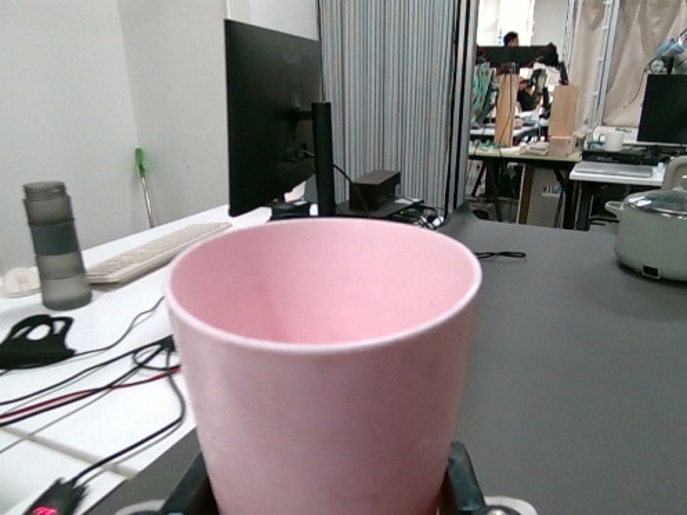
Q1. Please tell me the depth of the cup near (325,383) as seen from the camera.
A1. Somewhere near 3.3 inches.

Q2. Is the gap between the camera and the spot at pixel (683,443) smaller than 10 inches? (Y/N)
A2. N.

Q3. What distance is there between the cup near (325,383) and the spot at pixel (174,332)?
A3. Straight line: 1.3 inches.

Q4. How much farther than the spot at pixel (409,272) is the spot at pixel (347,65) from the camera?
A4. Around 99.4 inches, I think.

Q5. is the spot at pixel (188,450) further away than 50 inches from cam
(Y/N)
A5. N.

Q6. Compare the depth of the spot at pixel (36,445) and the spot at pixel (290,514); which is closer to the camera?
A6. The spot at pixel (290,514).

